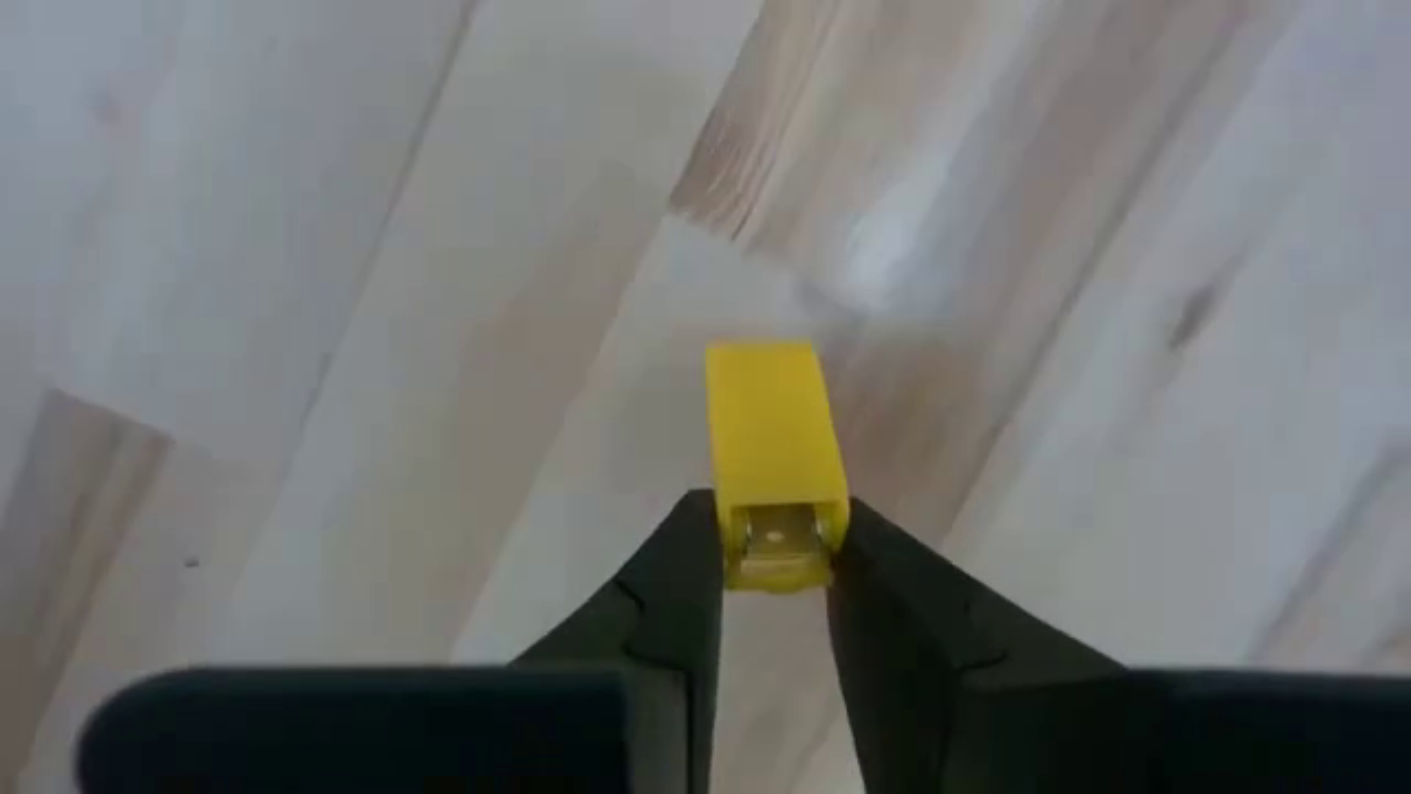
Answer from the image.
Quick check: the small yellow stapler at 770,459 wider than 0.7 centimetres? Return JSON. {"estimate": true}
